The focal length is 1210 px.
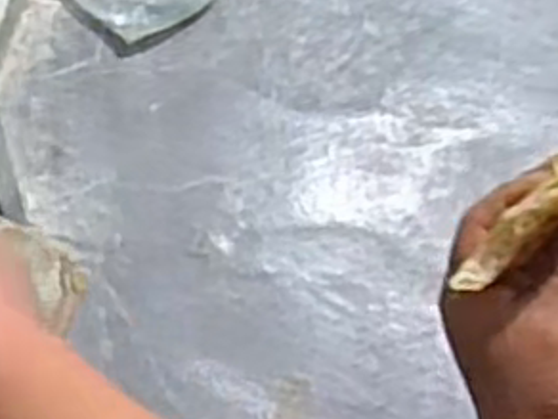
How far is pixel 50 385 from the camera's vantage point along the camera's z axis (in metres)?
0.364

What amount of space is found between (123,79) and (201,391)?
36.8 cm

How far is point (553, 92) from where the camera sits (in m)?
1.419

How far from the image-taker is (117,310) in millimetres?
1243

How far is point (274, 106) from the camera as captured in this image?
1.373 meters

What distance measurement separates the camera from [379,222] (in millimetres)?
1342

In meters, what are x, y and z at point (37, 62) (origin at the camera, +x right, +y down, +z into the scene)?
(-0.271, -0.167, 1.347)

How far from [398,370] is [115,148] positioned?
37.7cm

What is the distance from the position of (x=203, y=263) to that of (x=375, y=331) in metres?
0.189

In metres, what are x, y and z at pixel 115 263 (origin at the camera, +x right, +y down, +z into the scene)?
(-0.170, 0.056, 1.266)

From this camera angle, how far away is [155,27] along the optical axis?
1.364 m

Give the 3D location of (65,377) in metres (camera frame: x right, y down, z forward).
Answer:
(-0.064, 0.051, 0.365)

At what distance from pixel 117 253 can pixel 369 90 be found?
13.60 inches

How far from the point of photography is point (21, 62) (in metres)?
1.344

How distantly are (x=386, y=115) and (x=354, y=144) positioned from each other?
0.177ft

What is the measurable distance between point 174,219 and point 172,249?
3.6 cm

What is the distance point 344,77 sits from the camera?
139.8cm

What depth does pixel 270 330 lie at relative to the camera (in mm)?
1270
